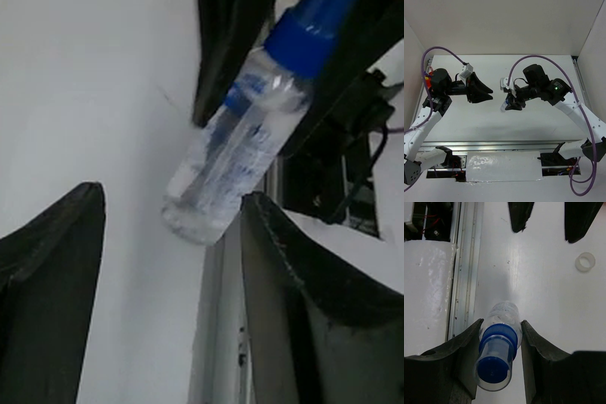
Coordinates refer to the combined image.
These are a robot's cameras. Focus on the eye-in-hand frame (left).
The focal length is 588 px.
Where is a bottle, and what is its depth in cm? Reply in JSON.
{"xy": [245, 131], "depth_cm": 22.1}
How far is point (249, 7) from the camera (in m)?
0.202
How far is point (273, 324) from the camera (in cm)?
8.5
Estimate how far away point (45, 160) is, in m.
0.556
